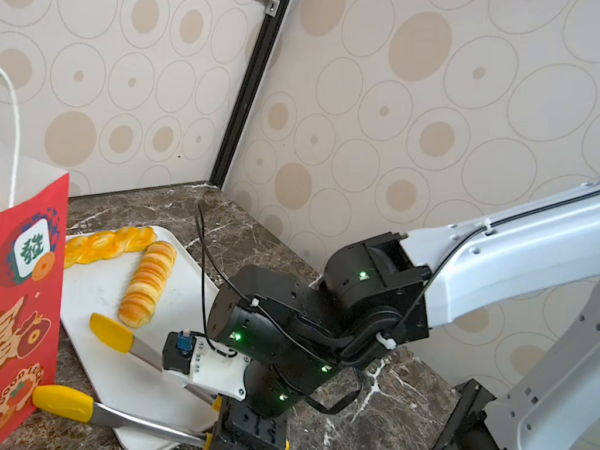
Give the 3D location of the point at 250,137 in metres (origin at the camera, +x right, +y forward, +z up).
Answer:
(-0.136, 1.031, 0.208)

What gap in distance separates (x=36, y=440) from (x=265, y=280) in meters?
0.295

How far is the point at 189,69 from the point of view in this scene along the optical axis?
0.833 metres

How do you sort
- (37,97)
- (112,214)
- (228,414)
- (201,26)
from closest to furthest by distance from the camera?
1. (228,414)
2. (37,97)
3. (112,214)
4. (201,26)

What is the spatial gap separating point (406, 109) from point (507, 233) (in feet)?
1.755

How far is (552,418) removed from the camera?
45.9cm

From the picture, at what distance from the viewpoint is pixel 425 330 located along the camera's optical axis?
33.9 cm

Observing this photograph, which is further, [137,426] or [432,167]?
[432,167]

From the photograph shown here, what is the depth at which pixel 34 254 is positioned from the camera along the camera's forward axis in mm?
260

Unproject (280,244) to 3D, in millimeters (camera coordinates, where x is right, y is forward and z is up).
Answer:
(-51, 920, -44)

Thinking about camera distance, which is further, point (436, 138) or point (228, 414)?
point (436, 138)

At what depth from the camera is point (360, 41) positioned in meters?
0.857

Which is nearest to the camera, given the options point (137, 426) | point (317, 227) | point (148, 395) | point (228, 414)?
point (228, 414)

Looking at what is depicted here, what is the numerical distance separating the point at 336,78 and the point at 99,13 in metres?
0.484

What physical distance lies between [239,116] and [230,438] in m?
0.788

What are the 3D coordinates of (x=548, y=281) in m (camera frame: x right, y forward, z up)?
(0.184, 0.355, -0.043)

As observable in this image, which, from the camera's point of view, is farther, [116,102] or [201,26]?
[201,26]

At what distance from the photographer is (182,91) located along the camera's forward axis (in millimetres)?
848

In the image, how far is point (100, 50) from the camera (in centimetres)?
65.0

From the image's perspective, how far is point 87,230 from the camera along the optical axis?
64.7 cm

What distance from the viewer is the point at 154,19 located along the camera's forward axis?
708 mm

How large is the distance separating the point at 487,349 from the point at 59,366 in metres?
0.745

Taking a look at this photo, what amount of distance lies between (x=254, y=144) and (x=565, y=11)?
1.953 ft
